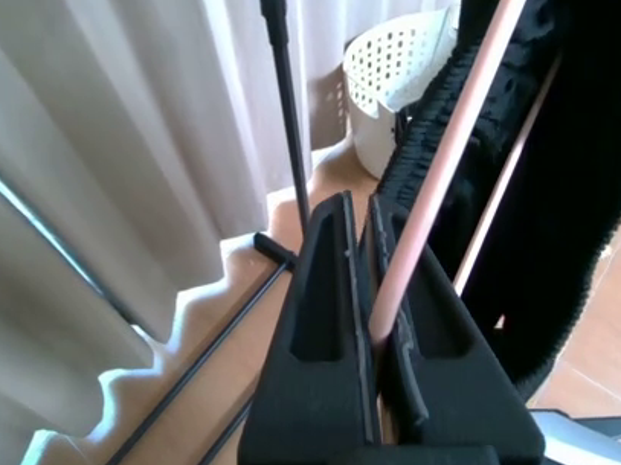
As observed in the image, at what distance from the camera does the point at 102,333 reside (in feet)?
3.348

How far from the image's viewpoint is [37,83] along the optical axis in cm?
69.4

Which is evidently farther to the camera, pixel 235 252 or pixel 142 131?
pixel 235 252

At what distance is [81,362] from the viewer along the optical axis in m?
1.083

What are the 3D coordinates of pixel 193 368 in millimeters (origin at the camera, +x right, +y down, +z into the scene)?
(-281, 326, 1194)

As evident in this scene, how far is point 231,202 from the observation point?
121.1 centimetres

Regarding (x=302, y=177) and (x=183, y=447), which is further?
(x=183, y=447)

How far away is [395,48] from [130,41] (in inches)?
33.70

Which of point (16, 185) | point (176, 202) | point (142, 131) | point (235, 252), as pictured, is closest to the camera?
point (16, 185)

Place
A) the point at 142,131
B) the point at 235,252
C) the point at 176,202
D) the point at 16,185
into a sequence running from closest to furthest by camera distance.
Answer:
the point at 16,185 → the point at 142,131 → the point at 176,202 → the point at 235,252

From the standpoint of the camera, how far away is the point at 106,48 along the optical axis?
706 millimetres

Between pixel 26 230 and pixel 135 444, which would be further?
pixel 135 444

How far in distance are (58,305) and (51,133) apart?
0.336 m

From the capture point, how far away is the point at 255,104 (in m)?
1.133

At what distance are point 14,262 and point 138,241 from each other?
27.5 cm

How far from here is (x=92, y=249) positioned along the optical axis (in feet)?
2.806

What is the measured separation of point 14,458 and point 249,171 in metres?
0.795

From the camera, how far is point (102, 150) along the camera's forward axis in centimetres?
82.4

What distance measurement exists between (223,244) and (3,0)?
0.823 m

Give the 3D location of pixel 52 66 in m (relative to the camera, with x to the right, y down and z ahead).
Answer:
(-0.349, -0.225, 0.676)

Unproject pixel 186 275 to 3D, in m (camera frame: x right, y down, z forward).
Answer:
(-0.302, 0.105, 1.219)

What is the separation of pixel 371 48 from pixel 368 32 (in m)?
0.053

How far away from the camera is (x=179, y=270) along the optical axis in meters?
1.195
